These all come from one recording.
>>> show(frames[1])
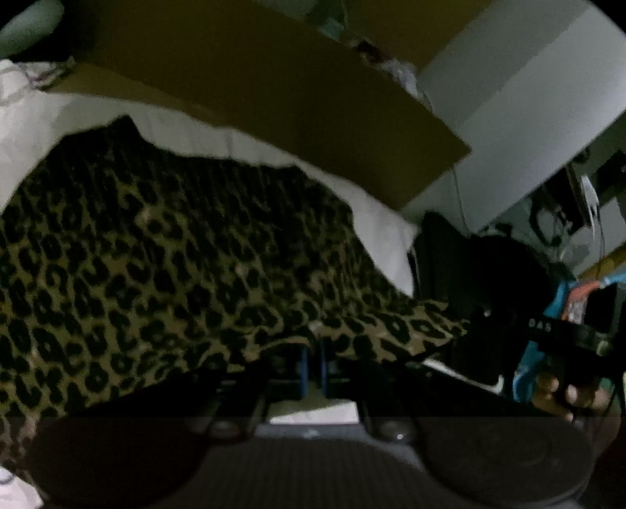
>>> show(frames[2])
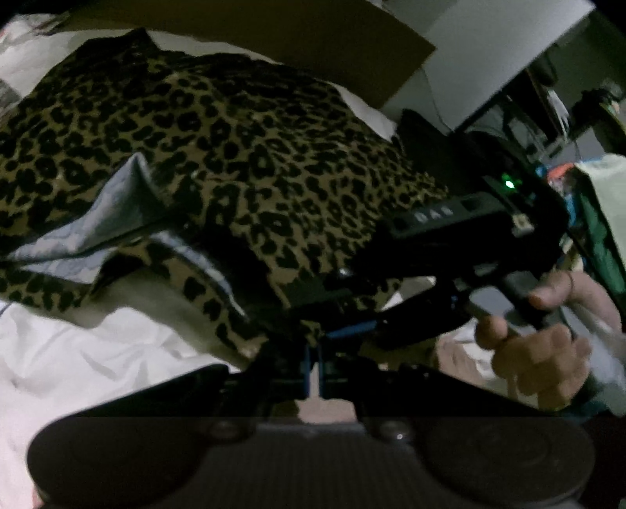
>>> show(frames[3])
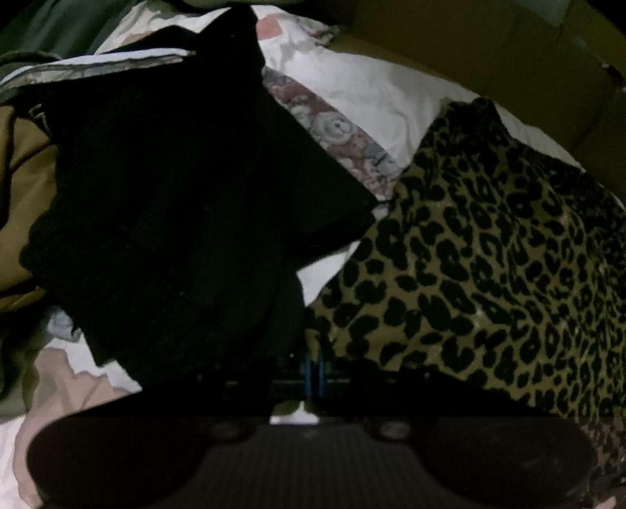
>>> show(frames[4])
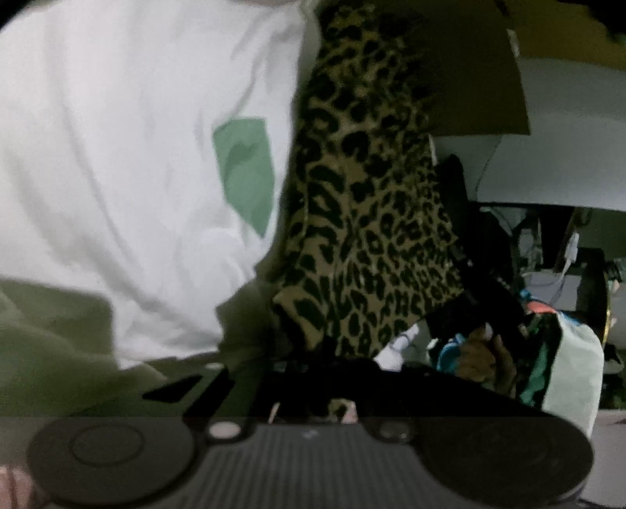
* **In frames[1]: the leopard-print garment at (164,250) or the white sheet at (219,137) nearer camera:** The leopard-print garment.
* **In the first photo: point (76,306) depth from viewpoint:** 17.5 centimeters.
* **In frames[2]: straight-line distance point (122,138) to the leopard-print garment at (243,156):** 12.0 centimeters.
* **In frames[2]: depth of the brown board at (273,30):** 42.6 centimeters.
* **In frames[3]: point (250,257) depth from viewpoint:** 16.5 centimeters.
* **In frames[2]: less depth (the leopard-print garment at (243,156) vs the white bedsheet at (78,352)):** The white bedsheet.
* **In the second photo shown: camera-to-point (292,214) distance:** 24.3 centimeters.
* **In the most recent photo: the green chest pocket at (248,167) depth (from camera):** 15.4 centimeters.
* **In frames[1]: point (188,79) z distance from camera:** 41.7 centimeters.
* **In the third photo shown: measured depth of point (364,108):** 27.9 centimeters.
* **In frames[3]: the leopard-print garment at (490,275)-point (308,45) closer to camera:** The leopard-print garment at (490,275).
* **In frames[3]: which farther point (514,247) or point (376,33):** Point (376,33).
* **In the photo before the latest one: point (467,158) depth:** 24.8 centimeters.
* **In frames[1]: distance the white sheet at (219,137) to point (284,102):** 12.7 centimeters.
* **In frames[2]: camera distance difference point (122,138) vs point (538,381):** 9.5 centimeters.
